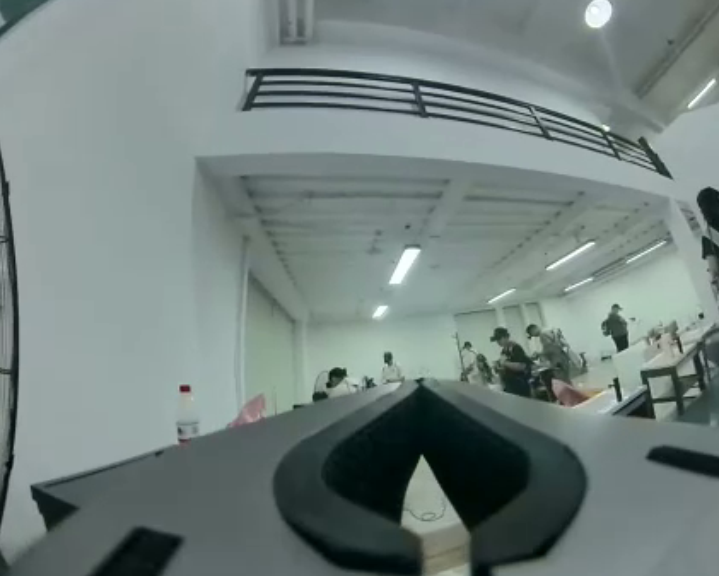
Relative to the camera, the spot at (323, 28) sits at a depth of 229 centimeters.
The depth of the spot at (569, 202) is 248 centimeters.
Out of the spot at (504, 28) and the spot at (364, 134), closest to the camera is the spot at (364, 134).
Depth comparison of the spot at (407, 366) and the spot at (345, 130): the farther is the spot at (407, 366).
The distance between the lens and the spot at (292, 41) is 245 centimeters.
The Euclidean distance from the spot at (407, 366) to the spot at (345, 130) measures 512 centimeters.
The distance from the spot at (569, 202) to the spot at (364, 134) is 283 centimeters.
